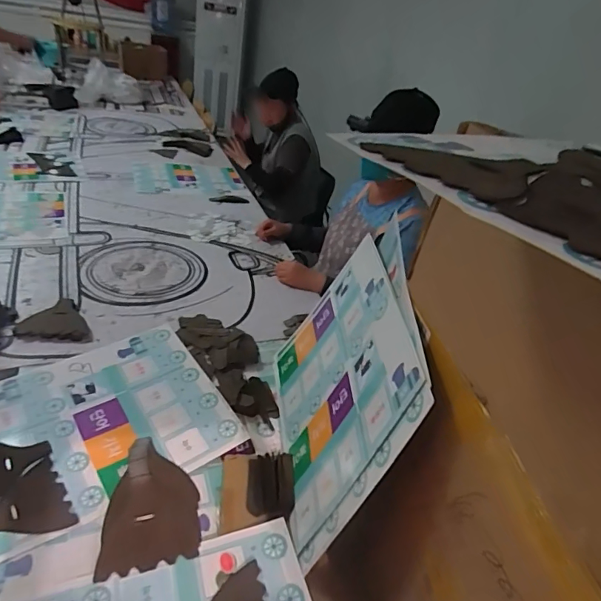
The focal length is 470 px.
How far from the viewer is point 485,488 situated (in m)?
0.494

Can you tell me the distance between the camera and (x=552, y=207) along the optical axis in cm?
30.8

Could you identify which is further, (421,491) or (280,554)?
(280,554)

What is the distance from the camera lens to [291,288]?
4.541 feet

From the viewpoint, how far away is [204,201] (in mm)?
1869

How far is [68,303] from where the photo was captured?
1153 mm

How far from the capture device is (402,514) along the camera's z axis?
632mm

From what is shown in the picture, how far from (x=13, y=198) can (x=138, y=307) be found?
32.83 inches

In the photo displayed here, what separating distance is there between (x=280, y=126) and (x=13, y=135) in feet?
4.141

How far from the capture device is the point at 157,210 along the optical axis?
176.6 cm

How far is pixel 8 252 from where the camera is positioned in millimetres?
1338

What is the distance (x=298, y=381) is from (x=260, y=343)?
0.237 meters

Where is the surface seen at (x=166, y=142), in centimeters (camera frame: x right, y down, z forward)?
(-72.1, -85.3, 251.3)

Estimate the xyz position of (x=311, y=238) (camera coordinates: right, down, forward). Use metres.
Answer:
(0.041, -0.238, 1.794)

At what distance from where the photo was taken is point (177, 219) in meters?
1.729

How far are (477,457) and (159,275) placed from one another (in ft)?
3.439

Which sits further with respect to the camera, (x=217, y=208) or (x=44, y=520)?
(x=217, y=208)

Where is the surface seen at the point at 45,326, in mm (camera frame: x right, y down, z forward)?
(-583, 58, 1064)

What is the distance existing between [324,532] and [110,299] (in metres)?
0.852

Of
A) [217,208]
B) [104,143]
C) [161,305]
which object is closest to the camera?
[161,305]

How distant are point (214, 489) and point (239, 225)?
44.38 inches

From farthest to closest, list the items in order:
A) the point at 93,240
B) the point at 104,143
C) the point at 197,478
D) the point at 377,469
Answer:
1. the point at 104,143
2. the point at 93,240
3. the point at 197,478
4. the point at 377,469

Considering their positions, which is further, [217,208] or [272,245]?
[217,208]
